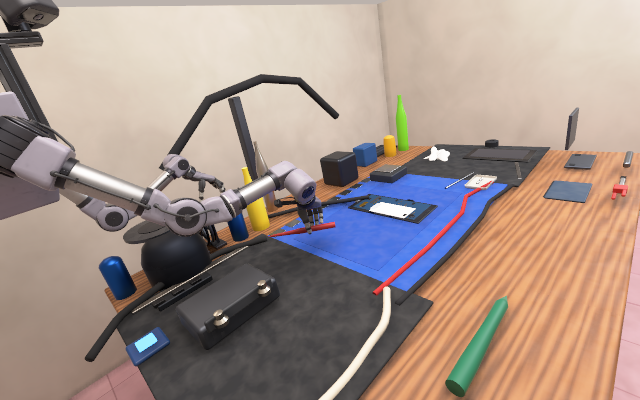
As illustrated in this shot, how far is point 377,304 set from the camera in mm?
800

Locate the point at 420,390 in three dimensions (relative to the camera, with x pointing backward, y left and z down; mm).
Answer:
(-589, -192, 364)

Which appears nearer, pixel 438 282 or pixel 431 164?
pixel 438 282

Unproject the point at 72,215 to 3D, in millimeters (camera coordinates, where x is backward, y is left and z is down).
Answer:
(-1518, 1219, 76)

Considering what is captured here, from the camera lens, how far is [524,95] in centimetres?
235.1

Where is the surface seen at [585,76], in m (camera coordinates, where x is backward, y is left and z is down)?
(-2.073, -1.787, -0.831)

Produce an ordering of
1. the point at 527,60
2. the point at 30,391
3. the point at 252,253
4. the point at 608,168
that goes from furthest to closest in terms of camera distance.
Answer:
1. the point at 527,60
2. the point at 30,391
3. the point at 608,168
4. the point at 252,253

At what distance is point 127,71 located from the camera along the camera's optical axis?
5.205 ft

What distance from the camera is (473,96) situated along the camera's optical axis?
8.537 ft

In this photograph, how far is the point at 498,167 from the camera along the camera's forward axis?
1.49m

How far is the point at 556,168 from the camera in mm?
1384

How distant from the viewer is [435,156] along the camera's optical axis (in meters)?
1.75

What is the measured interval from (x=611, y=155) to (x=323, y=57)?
195.2 cm

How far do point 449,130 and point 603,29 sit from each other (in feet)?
3.84

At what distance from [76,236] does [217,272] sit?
97.5cm

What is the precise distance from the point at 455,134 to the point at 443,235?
2107 mm

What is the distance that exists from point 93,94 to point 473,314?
183.7 centimetres

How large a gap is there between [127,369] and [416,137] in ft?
9.67

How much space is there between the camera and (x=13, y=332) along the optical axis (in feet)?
4.69

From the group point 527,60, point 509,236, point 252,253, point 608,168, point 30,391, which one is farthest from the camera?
point 527,60

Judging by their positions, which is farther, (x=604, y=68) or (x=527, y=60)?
(x=527, y=60)

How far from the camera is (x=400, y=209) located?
123.7 centimetres

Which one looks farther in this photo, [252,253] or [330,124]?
[330,124]
